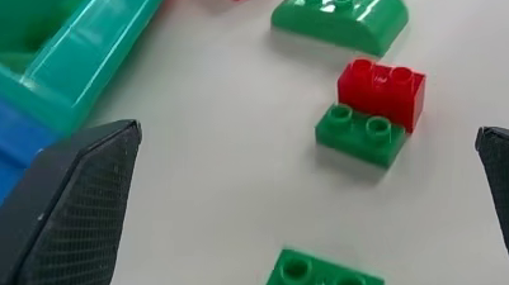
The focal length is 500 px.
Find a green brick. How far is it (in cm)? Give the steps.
Location: (368, 138)
Opposite edges: (322, 119), (400, 149)
Span in pixels = √((400 − 322)² + (149 − 119)²) = 84 px
Actual span ≈ 3.3 cm
Distance = focal length × actual span / span in pixels = 500 × 3.3 / 84 = 19.6 cm
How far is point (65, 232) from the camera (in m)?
0.07
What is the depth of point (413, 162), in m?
0.20
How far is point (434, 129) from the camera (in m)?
0.21
